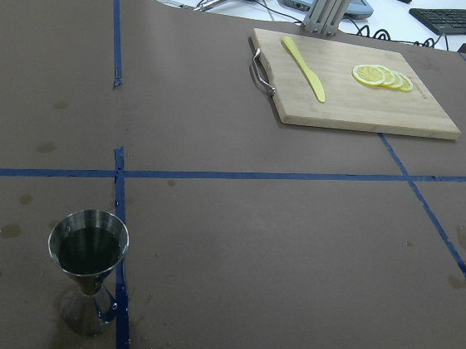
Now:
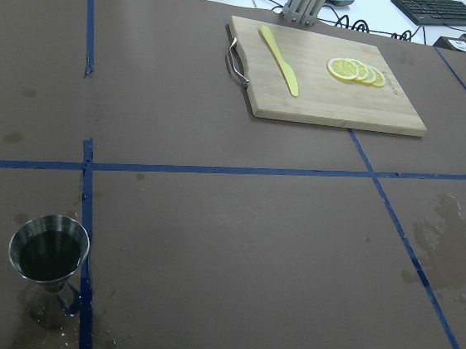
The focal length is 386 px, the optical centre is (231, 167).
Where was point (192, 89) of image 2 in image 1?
[218, 98]
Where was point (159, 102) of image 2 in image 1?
[186, 111]
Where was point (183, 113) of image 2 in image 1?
[211, 122]
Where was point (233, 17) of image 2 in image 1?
[255, 30]
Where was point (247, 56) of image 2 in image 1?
[272, 66]
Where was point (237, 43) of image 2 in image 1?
[261, 54]
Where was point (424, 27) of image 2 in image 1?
[446, 36]
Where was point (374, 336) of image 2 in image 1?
[425, 345]
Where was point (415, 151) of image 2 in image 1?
[450, 154]
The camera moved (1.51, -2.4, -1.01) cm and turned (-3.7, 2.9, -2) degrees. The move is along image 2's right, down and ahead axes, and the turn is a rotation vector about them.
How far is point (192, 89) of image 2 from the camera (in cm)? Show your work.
Match in image 1: (218, 98)
Lens distortion: small
Without the rotation = (218, 98) rotated by (3.7, -2.9, 2) degrees = (201, 71)
Parallax in y = 71 - 89 = -18 px
Pixels from centre = 71 - 167 = -96 px
Depth = (focal length · move down - pixels from centre · move ahead) / parallax = (386 · (-2.4) - (-96) · (-1.01)) / (-18) = (-926.4 - 96.96) / (-18) = -1023.36 / (-18) = 56.9 cm
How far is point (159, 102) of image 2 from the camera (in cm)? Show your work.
Match in image 1: (186, 111)
Lens distortion: small
Without the rotation = (186, 111) rotated by (3.7, -2.9, 2) degrees = (168, 83)
Parallax in y = 83 - 102 = -19 px
Pixels from centre = 83 - 167 = -84 px
Depth = (focal length · move down - pixels from centre · move ahead) / parallax = (386 · (-2.4) - (-84) · (-1.01)) / (-19) = (-926.4 - 84.84) / (-19) = -1011.24 / (-19) = 53.2 cm
